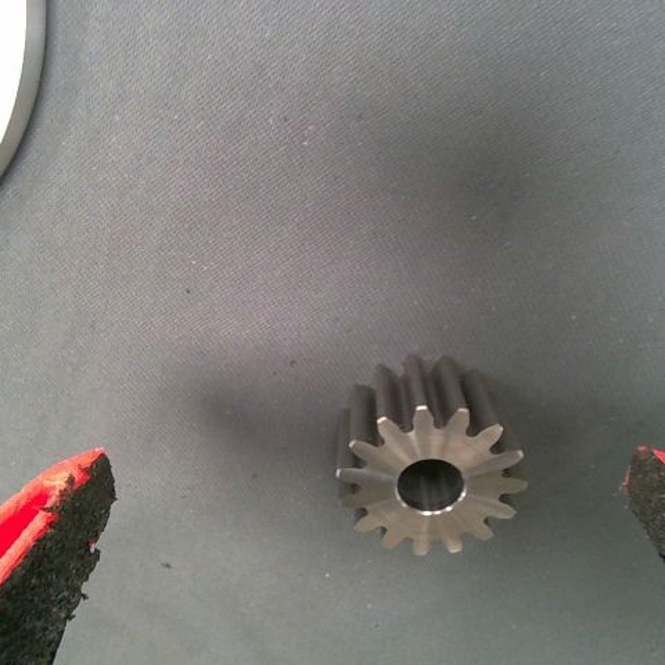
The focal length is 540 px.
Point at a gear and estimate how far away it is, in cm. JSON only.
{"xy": [424, 477], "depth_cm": 12.7}
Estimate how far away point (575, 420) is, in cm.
13.7
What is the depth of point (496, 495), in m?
0.118
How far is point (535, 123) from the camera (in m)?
0.110
